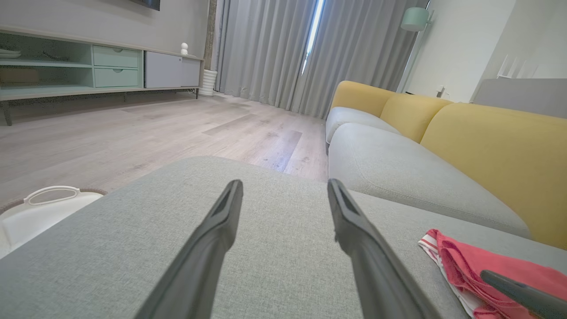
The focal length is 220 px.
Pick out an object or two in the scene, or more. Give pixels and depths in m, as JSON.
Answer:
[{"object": "garment", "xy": [469, 266], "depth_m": 0.230}]

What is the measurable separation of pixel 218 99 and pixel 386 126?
91.67 inches

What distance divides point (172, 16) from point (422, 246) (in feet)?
10.268

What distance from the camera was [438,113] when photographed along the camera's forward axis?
1.433 m

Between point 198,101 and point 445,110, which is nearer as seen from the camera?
point 445,110

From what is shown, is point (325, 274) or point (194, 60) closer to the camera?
point (325, 274)

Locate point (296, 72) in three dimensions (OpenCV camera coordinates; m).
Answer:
(0.219, -1.551, 3.487)

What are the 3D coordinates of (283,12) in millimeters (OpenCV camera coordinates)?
(4, -2368, 3224)

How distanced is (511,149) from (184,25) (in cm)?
323.9

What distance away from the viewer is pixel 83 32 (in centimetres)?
158.6

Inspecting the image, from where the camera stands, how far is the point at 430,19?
2729mm

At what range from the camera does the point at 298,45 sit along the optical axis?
3.340m

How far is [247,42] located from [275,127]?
199.6 cm

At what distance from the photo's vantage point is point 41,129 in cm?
115.4

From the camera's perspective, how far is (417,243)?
31.4 centimetres

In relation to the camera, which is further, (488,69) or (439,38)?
(439,38)

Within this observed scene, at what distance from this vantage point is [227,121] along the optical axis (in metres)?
2.156

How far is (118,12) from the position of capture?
5.868 ft
